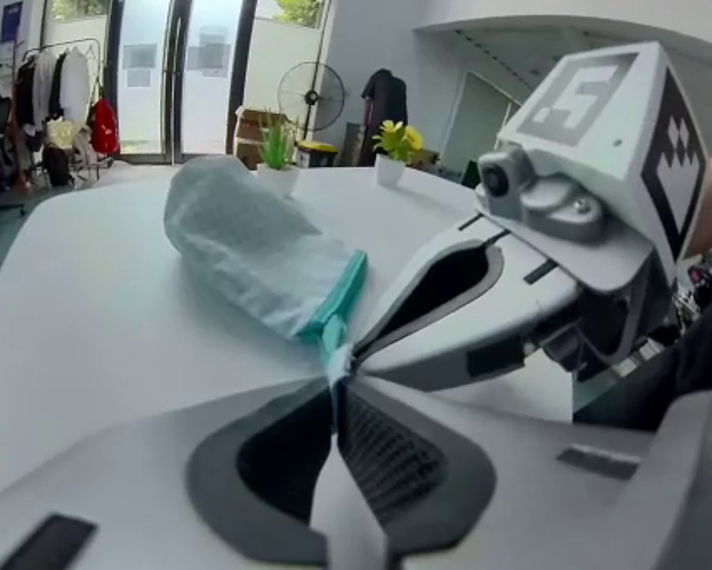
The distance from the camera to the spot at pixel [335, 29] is 6.7 feet.
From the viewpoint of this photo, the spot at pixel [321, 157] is 8.1 feet away.
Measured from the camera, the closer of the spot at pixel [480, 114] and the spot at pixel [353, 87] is the spot at pixel [353, 87].
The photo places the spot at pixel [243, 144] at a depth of 7.0 feet.
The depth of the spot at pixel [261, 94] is 8.0 feet.
